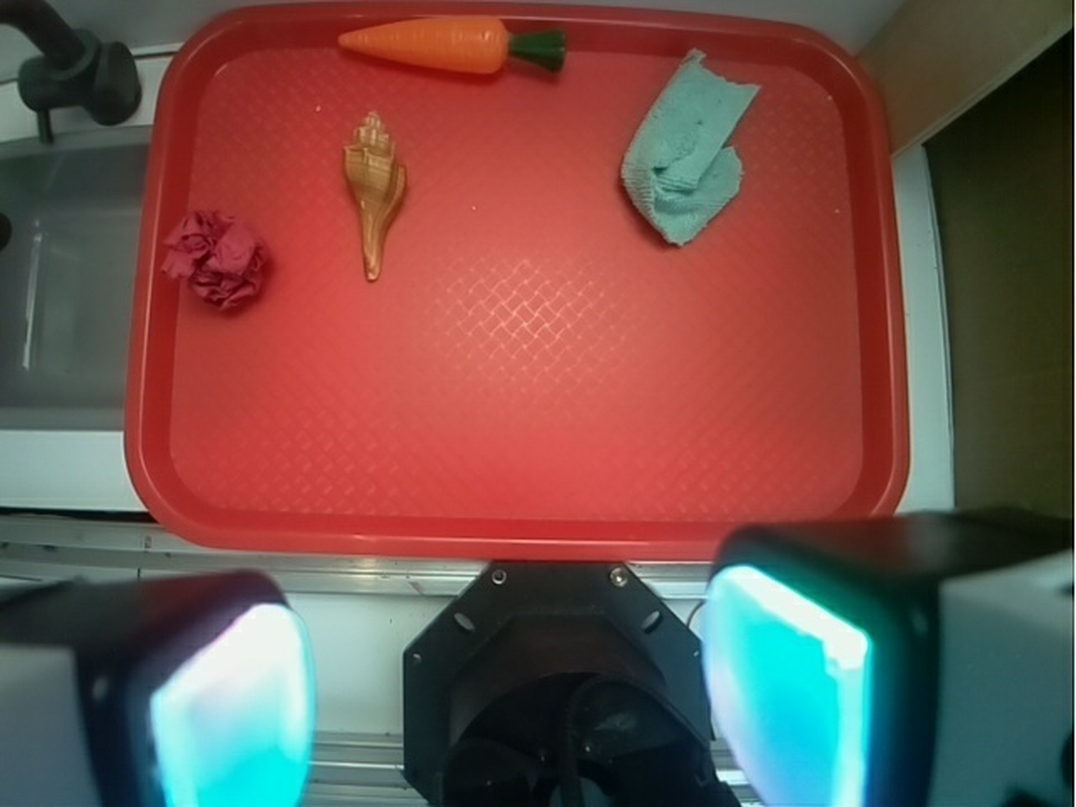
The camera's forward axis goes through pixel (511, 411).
Report x, y, z in cm for the shell, relative to the camera, with axes x right, y down, z forward.
(-6.8, -11.5, 27.4)
pos of the orange toy carrot relative to cam, x right, y down, z forward, in cm
(-3.8, -19.7, 28.8)
Please provide the camera-relative position of the light blue rag as an (x, y, z) triple in cm, using the convention x right, y down, z forward.
(9.0, -13.7, 28.3)
